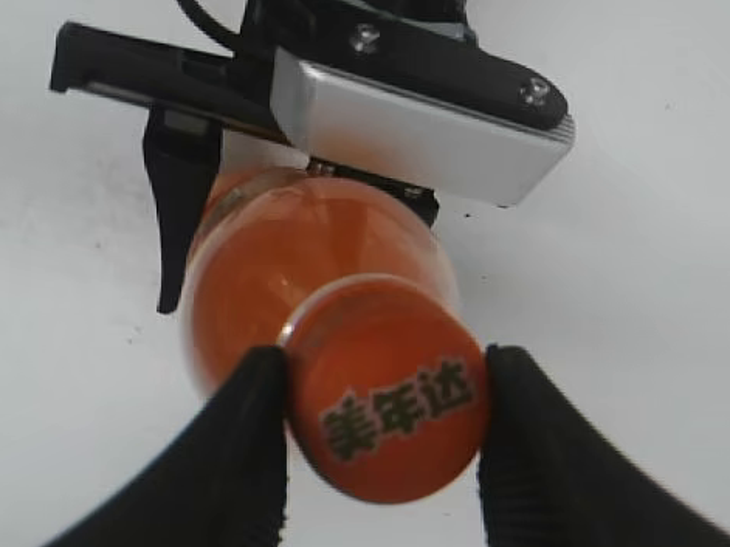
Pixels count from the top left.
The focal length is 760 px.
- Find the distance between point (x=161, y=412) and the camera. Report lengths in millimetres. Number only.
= 336
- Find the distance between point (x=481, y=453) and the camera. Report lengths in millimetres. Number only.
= 117
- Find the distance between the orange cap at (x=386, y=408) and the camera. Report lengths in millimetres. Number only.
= 104
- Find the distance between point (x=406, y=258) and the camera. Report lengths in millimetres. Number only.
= 152
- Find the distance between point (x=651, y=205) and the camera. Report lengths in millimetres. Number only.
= 375
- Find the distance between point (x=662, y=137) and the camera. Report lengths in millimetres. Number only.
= 371
